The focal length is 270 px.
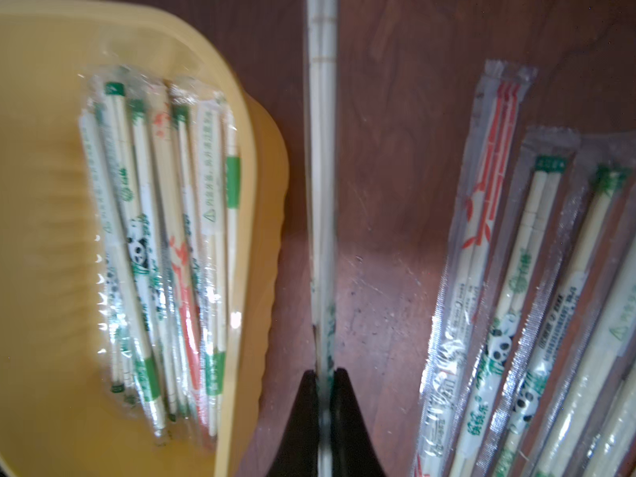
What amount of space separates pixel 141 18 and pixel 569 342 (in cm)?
23.1

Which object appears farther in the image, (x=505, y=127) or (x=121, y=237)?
(x=121, y=237)

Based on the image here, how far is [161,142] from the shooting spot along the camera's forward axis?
0.148m

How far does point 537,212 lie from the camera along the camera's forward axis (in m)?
0.123

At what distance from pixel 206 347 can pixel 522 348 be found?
177 millimetres

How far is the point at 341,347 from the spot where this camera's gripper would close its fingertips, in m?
0.068

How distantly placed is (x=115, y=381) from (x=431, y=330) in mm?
223

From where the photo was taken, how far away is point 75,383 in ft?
0.628

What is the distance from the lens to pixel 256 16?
0.465ft

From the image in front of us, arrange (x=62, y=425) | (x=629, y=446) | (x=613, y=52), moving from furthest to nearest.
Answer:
(x=62, y=425) → (x=629, y=446) → (x=613, y=52)

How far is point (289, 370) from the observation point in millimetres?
174

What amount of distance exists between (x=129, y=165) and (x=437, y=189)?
166mm

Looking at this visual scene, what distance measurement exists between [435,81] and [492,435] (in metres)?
0.181

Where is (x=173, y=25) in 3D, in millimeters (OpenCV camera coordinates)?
(-50, -69, 96)

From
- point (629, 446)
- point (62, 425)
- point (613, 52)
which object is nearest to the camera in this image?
point (613, 52)

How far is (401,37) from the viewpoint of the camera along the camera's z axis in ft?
0.414

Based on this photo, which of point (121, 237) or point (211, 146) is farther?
point (121, 237)

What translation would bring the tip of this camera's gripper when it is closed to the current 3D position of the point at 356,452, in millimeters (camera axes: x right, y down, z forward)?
(3, -4, -34)

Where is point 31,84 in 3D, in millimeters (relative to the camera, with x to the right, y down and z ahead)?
(-133, -67, 132)

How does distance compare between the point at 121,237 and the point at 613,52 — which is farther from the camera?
the point at 121,237

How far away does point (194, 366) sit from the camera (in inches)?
6.65

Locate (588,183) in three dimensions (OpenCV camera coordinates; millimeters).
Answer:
(124, -23, 115)

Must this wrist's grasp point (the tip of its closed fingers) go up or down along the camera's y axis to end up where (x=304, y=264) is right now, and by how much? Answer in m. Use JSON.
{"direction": "up", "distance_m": 0.036}

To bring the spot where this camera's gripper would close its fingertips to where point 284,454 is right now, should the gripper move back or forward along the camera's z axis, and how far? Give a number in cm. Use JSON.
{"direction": "back", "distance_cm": 3.8}

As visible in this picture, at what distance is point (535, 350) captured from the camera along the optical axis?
0.132 meters

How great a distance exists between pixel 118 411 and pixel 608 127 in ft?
1.061

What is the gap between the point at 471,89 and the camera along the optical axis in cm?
12.2
